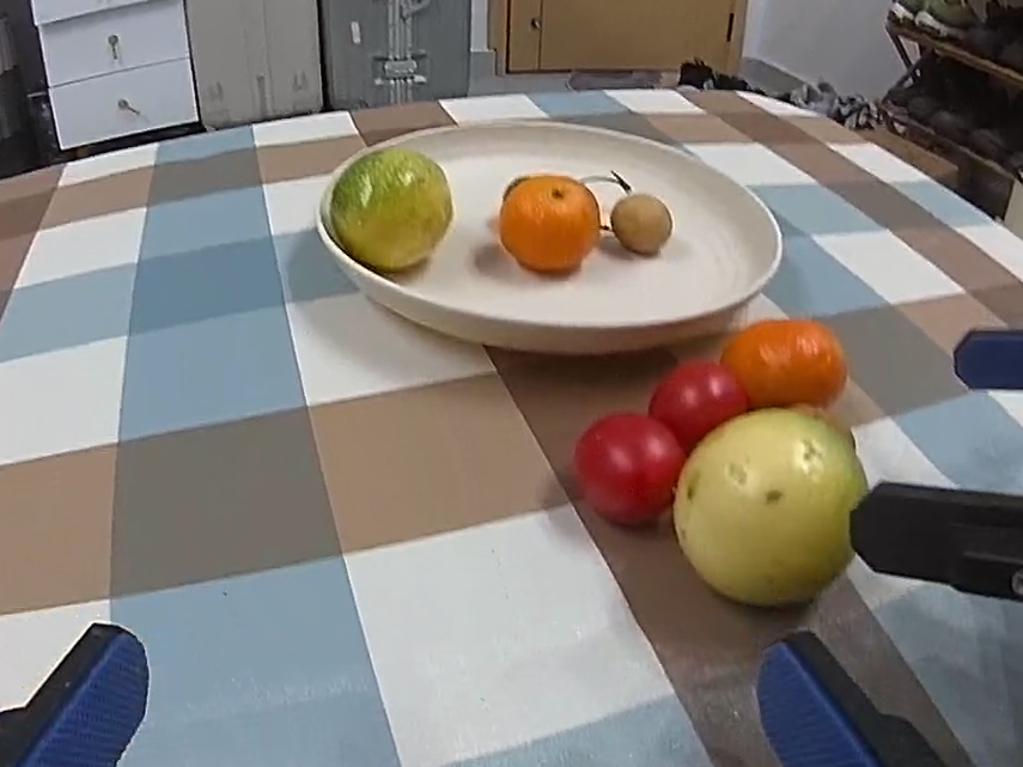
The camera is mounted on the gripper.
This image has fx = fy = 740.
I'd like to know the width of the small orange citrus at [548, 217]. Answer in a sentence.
The real-world width of the small orange citrus at [548, 217] is close to 1.6 inches.
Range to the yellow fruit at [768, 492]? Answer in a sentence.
The distance between the lens and the yellow fruit at [768, 492] is 6.0 inches.
